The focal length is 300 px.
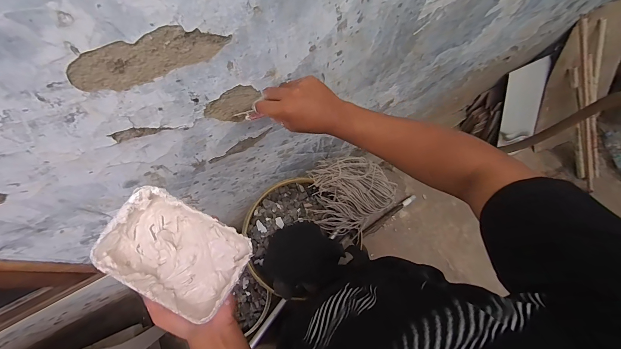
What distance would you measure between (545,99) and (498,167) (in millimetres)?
1731

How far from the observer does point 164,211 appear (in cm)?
41.1

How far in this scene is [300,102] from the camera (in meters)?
0.45

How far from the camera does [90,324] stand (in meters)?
1.30

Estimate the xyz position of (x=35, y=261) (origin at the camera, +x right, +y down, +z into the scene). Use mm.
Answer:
(-559, 176, 610)

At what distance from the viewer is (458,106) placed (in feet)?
5.30

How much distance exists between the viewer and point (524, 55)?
127.0cm

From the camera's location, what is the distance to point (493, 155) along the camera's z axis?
0.36m

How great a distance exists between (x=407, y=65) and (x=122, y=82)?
2.068 ft

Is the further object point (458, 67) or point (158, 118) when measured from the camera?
point (458, 67)

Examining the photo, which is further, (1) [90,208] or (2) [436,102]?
(2) [436,102]

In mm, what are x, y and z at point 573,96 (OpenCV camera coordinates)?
(1374, -410, 1541)

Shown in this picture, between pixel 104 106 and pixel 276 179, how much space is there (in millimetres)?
603

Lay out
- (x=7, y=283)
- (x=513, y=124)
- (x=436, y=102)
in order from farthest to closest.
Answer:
(x=513, y=124)
(x=436, y=102)
(x=7, y=283)

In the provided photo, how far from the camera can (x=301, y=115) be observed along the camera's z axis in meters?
0.45

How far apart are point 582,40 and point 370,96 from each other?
1231mm

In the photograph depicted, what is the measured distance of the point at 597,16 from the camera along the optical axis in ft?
4.35

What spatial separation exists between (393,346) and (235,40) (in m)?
0.40

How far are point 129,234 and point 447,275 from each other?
151.6 centimetres

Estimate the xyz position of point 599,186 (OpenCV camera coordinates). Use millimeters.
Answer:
(1779, 72, 1805)

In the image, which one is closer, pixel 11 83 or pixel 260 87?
pixel 11 83

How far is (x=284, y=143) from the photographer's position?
0.76 metres

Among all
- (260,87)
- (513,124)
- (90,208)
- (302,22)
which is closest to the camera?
(302,22)
